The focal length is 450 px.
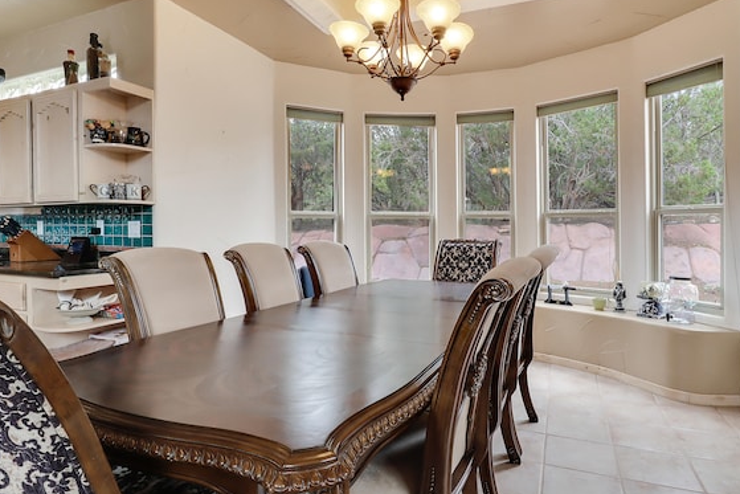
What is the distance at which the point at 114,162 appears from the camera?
3077 mm

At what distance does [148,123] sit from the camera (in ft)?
9.74

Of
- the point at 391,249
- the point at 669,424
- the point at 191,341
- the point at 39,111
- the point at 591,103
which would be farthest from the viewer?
the point at 391,249

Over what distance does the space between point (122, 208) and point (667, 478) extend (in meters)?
3.54

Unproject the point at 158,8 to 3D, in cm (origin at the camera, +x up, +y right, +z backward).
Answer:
(156, -138, -292)

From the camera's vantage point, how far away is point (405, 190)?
14.5 feet

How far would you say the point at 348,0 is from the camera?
3.26m

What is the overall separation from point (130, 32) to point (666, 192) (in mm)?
4008

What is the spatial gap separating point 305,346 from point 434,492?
1.92ft

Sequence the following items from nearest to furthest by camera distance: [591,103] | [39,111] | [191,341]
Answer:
[191,341] → [39,111] → [591,103]

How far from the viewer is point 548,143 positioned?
3.96 metres

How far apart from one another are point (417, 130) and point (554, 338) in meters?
2.32

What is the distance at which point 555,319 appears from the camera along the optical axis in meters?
3.74

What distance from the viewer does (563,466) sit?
220cm

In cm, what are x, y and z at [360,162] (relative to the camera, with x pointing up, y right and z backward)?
(84, -9, -435)

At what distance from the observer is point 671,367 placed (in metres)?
2.97

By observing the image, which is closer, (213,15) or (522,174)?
(213,15)

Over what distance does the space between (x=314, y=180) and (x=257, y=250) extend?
2.10 meters

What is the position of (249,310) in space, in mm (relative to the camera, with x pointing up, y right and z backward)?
(-303, -576, -2175)

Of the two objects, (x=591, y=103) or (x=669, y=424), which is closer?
(x=669, y=424)

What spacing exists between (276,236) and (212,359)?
2.82m

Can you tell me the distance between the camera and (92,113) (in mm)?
2910

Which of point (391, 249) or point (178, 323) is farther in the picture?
point (391, 249)
